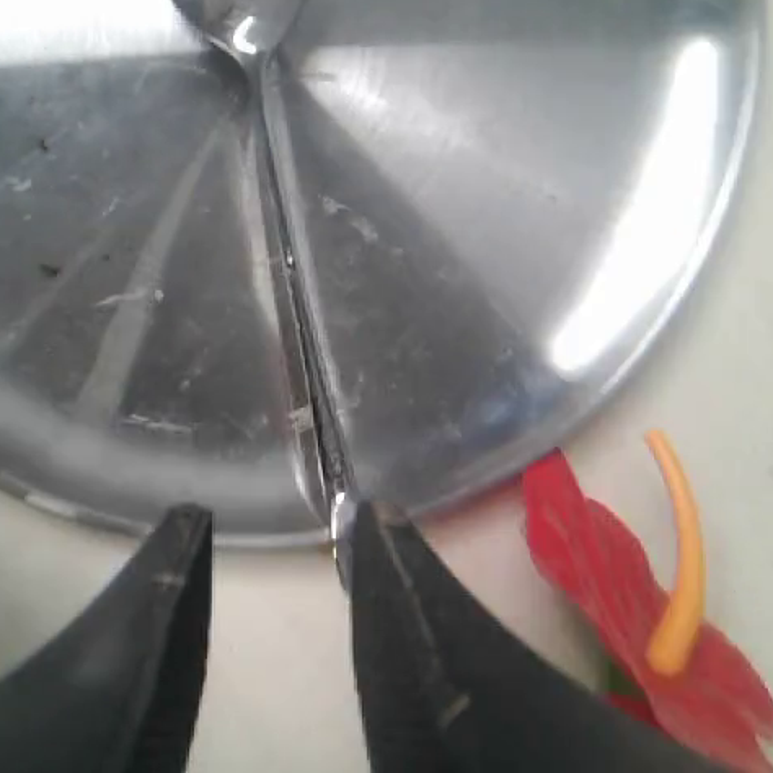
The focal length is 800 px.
### Sideways and up-down adjustment to point the claw at the red flower seen at (718, 708)? (Unit: m) Digits only. Use signs: + is left and down.
-0.100, 0.071

### What distance along the pointing axis separates the jaws from the red flower seen at (718, 708)? (Unit: m) Digits only.
0.044

